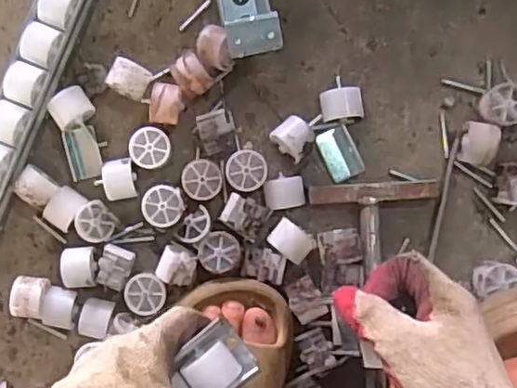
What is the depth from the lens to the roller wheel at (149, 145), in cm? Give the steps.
Edge pixels: (149, 125), (149, 170)
Real size parallel to the image plane ≈ 3.9 cm
Size in pixels = 170 - 125 = 45 px
Focal length ≈ 610 px
Distance from the camera = focal length × real size / size in pixels = 610 × 3.9 / 45 = 52.9 cm
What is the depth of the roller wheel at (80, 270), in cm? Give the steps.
Edge pixels: (77, 247), (77, 289)
Real size parallel to the image plane ≈ 3.7 cm
Size in pixels = 289 - 247 = 42 px
Distance from the camera = focal length × real size / size in pixels = 610 × 3.7 / 42 = 53.7 cm
